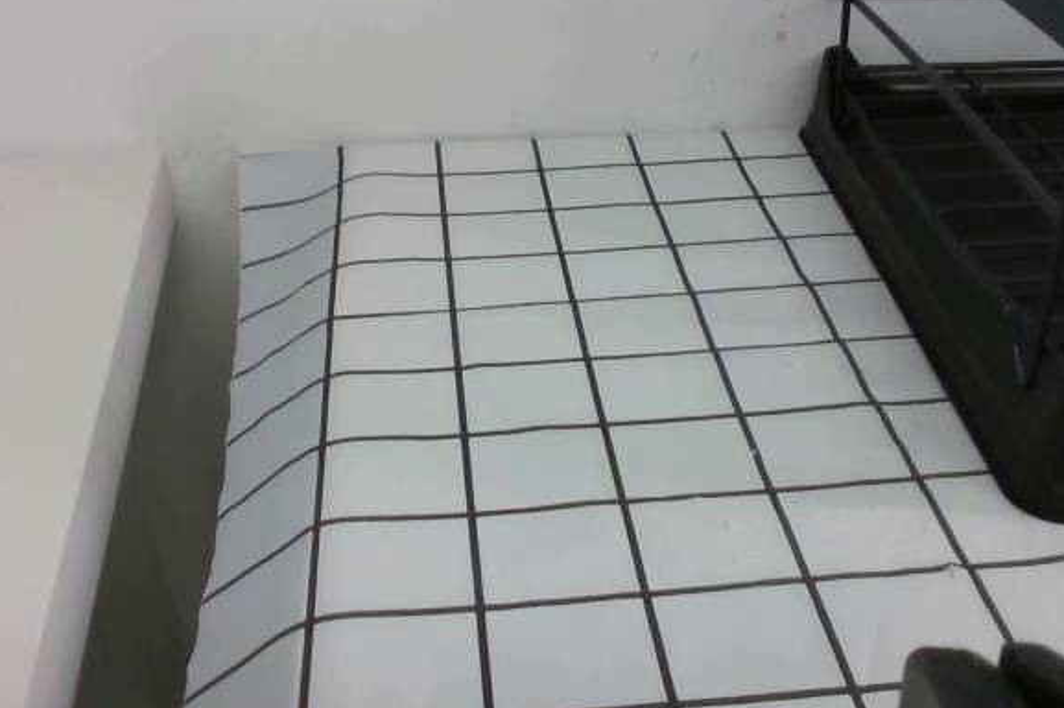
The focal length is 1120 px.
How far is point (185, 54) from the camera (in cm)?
57.9
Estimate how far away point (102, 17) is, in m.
0.564
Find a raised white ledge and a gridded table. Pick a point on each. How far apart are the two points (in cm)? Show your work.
Raised white ledge: at (58, 452), depth ≈ 41.0 cm
Gridded table: at (555, 469), depth ≈ 40.3 cm
Difference across the image ≈ 18.1 cm
Depth difference = 41.0 − 40.3 = 0.7 cm
Distance = √(difference across the image² + depth difference²) = √(18.1² + 0.7²) = 18.1 cm
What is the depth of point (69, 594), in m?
0.361
